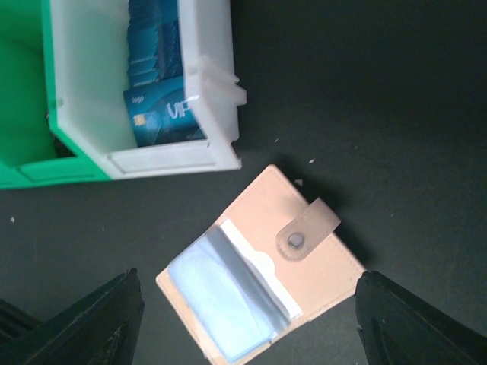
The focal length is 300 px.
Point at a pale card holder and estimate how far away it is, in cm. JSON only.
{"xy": [281, 235], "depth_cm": 18.6}
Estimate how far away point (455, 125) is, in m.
0.184
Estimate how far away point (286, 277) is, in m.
0.221
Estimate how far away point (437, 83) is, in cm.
18.7
